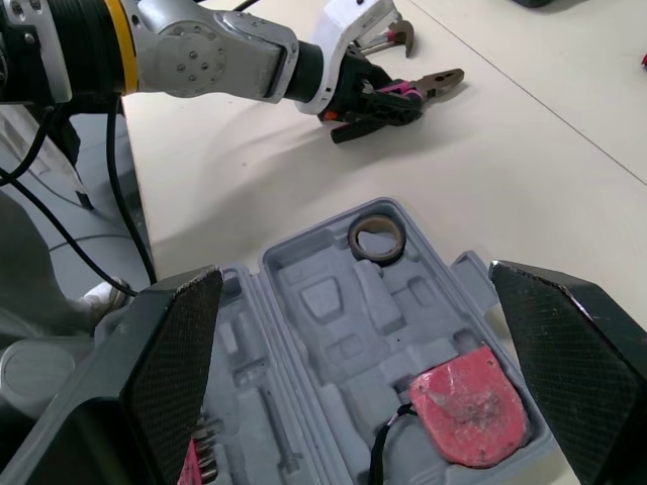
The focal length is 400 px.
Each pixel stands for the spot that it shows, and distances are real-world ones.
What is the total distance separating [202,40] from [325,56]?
101 mm

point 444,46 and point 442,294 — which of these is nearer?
point 442,294

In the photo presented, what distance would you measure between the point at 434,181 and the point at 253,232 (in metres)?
0.16

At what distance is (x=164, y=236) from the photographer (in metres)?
0.35

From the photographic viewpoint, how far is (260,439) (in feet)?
0.77

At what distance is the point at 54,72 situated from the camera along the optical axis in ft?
0.76

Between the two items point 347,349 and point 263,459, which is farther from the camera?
point 347,349

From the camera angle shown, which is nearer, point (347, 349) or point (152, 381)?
point (152, 381)

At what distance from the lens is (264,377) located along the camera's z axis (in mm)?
259

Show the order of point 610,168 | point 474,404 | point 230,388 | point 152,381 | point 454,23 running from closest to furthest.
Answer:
point 152,381, point 474,404, point 230,388, point 610,168, point 454,23

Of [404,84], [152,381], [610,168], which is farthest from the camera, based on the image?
[404,84]

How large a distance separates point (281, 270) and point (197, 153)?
0.591 ft

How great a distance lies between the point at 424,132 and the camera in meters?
0.38

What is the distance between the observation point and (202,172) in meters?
0.39

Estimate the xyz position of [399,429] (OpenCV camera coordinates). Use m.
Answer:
(0.045, 0.111, 0.235)

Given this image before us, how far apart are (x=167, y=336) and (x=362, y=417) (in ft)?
0.65

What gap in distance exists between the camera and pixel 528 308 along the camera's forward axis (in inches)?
3.36

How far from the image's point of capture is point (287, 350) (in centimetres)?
26.2

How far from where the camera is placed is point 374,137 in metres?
0.38

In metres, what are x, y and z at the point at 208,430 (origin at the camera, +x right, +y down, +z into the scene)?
(-0.072, 0.118, 0.250)

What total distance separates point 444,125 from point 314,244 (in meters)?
0.18

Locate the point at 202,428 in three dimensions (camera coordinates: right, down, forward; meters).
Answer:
(-0.076, 0.118, 0.251)

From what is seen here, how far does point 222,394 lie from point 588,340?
0.24m
